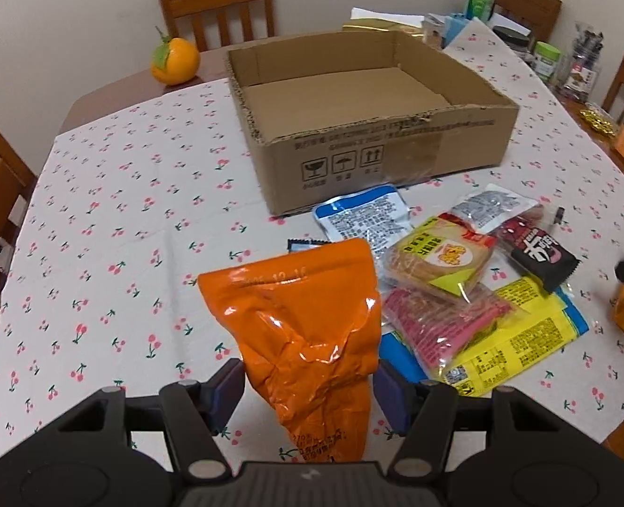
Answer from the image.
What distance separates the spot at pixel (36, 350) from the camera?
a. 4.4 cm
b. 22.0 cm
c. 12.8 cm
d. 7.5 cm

b.

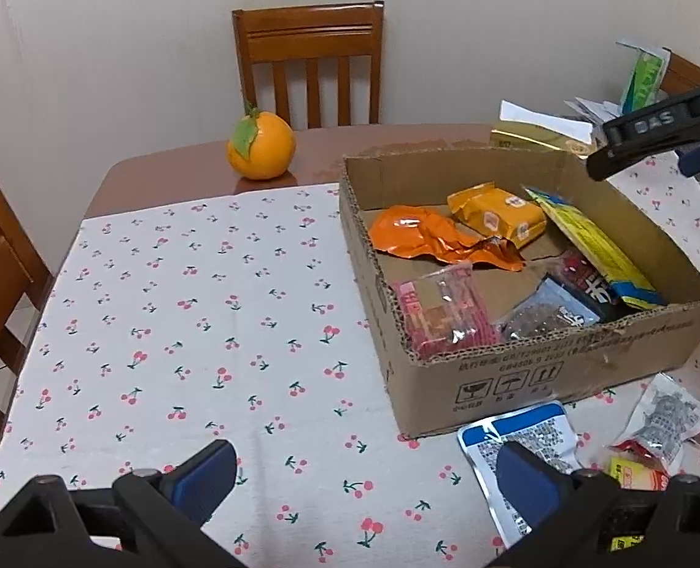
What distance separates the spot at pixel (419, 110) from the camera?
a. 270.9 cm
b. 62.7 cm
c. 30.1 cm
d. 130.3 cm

d.

